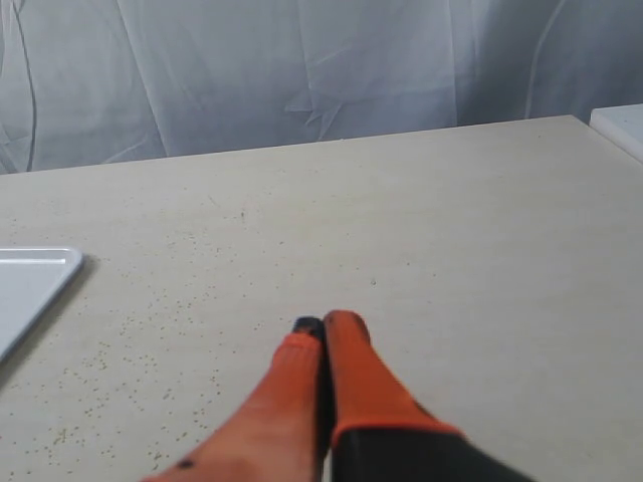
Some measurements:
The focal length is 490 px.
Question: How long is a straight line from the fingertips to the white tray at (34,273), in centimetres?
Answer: about 40.5 centimetres

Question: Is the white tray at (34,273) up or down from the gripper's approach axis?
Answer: down

